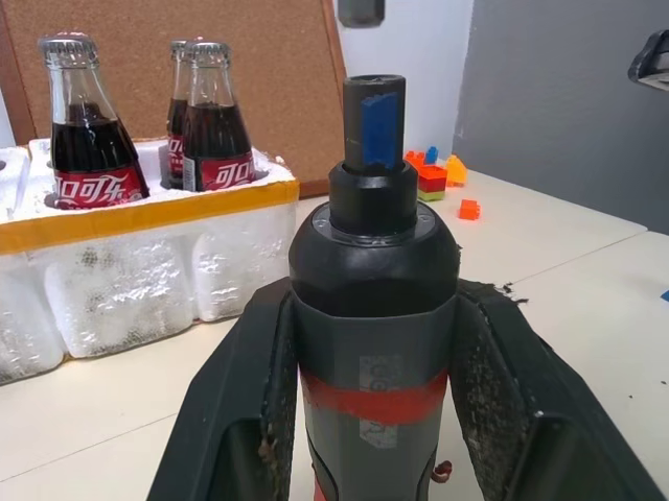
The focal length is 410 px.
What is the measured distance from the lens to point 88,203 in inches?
9.79

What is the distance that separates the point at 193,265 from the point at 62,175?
0.307ft

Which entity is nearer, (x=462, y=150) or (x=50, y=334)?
(x=50, y=334)

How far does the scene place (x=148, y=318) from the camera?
276 mm

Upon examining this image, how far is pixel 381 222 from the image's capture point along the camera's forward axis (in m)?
0.08

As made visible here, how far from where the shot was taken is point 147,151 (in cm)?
36.2

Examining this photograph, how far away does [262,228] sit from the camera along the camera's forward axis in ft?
0.95

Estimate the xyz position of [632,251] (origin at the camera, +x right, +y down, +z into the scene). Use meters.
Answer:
(0.317, 0.000, 0.435)

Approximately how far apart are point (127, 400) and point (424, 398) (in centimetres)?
21.6

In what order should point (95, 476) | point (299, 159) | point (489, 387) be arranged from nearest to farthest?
1. point (489, 387)
2. point (95, 476)
3. point (299, 159)

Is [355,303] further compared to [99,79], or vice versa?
[99,79]

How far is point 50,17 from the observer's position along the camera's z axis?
0.42m

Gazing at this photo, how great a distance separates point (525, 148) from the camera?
2.420ft

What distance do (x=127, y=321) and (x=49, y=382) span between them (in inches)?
2.18

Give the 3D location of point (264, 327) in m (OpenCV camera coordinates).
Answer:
(-0.013, 0.014, 0.075)

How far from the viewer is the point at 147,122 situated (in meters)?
0.47

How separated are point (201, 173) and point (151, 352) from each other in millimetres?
125

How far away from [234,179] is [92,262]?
0.336 ft

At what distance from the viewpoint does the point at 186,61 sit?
0.869 feet

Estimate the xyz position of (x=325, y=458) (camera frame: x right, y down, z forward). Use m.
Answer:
(-0.002, 0.049, 0.098)

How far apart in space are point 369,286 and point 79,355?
0.863 feet

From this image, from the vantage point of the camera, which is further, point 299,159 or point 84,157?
point 299,159

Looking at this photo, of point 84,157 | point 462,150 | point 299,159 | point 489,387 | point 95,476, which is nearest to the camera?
point 489,387
